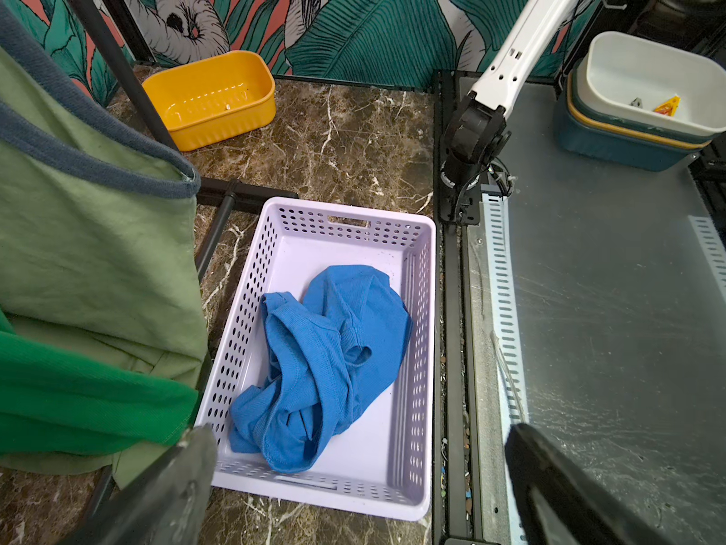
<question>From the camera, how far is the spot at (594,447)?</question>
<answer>About 41.1 cm.</answer>
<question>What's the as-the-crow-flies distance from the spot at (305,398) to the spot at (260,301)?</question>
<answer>About 16.1 cm.</answer>
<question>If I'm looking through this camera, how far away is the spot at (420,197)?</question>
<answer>About 57.1 cm.</answer>
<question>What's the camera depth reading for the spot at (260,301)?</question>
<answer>About 45.8 cm.</answer>
